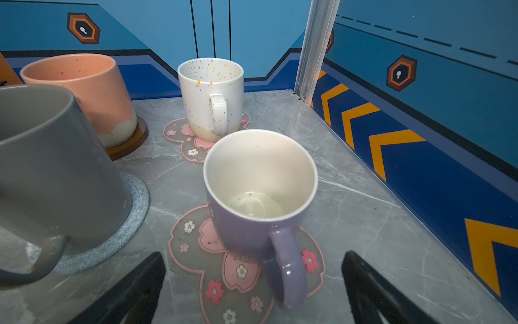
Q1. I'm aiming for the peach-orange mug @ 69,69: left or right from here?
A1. left

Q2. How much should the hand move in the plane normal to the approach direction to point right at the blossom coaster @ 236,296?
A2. left 1.3 cm, down 8.1 cm

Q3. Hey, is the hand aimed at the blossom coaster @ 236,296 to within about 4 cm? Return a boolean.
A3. false

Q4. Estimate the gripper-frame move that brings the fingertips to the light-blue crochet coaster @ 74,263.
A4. left 15.6 cm, down 6.4 cm, forward 4.3 cm

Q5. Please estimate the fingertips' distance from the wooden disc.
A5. approx. 25.2 cm

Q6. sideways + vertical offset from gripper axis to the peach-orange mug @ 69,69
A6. left 24.3 cm, up 7.6 cm

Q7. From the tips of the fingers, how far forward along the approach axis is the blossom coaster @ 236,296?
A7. approx. 2.7 cm

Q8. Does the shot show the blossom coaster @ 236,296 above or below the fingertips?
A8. below

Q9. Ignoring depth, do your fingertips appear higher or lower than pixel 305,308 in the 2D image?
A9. higher

